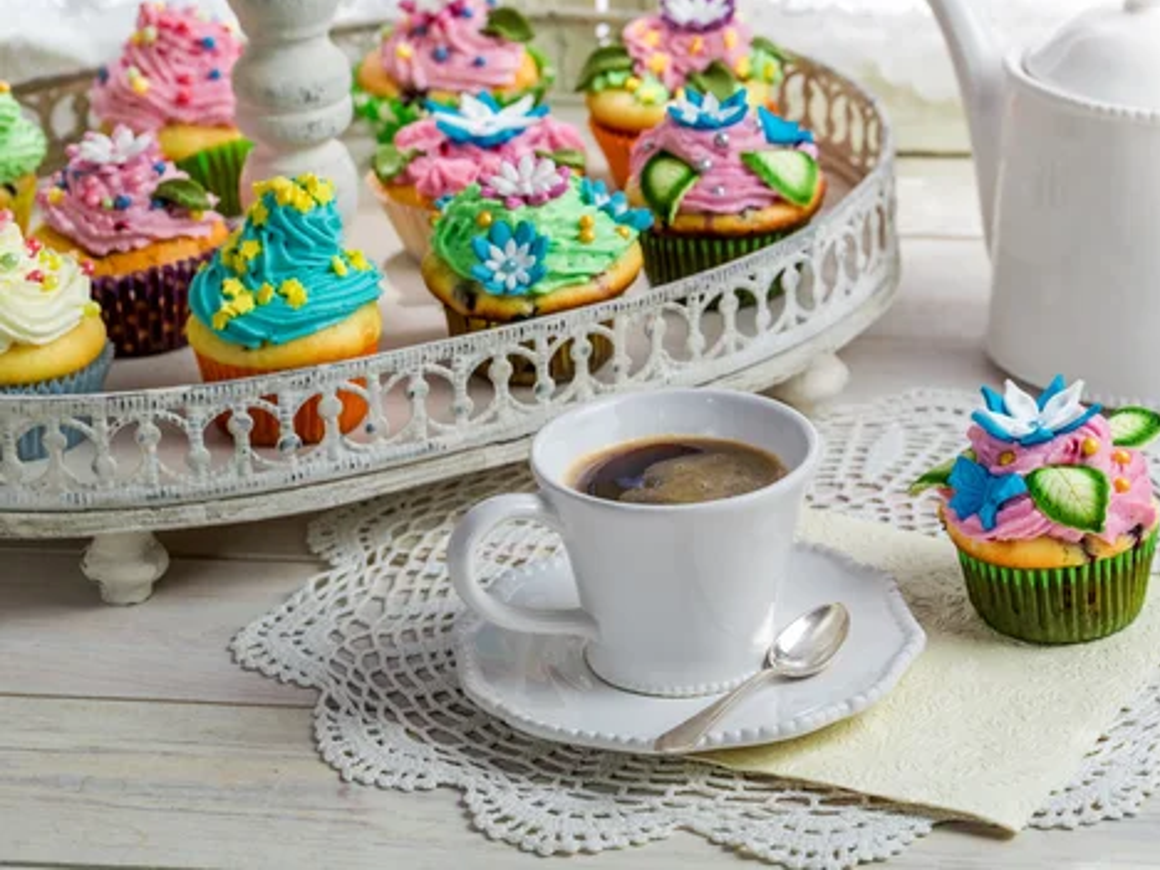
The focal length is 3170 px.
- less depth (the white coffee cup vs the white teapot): white coffee cup
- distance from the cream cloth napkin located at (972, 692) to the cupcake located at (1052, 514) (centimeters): 6.4
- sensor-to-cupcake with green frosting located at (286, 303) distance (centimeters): 112.8
